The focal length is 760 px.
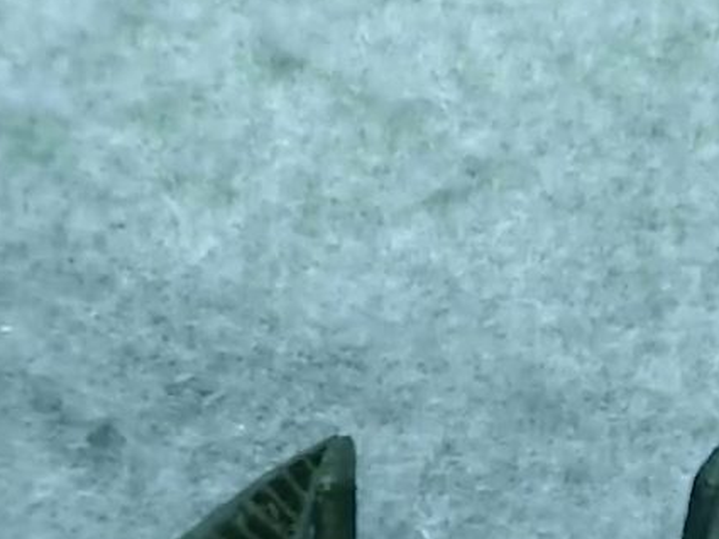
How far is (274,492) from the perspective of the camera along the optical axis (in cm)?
10.7

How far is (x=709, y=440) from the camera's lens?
0.435 ft

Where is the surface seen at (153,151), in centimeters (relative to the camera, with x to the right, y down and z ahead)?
(-3.6, -2.1, 14.0)

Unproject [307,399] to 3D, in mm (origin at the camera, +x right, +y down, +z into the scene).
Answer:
(-9, 23, 134)

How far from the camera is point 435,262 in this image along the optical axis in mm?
137

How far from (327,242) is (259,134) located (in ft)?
0.075

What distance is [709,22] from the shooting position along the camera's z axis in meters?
0.144

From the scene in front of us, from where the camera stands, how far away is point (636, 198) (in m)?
0.139

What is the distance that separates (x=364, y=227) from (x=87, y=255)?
0.158 ft

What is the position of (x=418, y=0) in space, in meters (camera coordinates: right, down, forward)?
(0.011, -0.050, 0.144)

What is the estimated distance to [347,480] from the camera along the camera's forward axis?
11.0 centimetres

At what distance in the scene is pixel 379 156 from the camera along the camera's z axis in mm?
139

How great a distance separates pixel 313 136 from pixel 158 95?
2.8cm

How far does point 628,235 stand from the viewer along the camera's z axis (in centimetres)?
13.8

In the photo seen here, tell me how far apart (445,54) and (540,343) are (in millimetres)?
56

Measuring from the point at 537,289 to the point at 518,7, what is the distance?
0.053 meters

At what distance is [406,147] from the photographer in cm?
14.0

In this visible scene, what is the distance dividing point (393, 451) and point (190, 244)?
51mm
